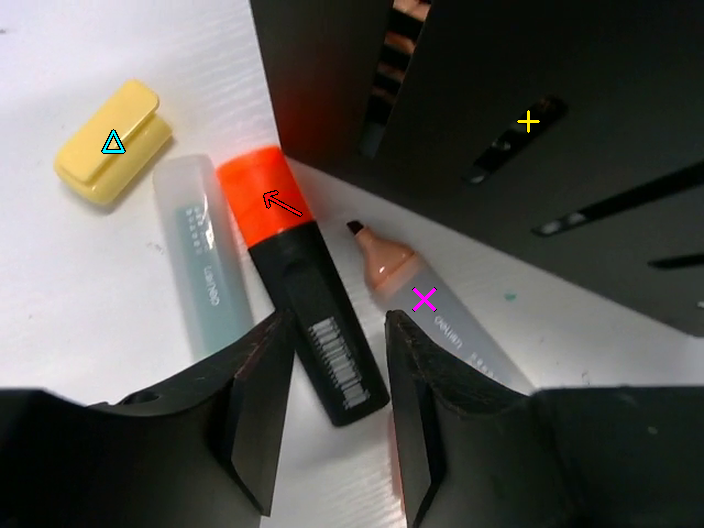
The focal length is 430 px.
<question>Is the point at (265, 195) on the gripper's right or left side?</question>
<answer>left</answer>
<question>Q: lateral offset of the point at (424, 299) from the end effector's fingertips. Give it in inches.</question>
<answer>right by 1.3</answer>
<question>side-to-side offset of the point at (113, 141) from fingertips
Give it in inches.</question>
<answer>left by 3.1</answer>
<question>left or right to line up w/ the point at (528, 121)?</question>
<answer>right</answer>
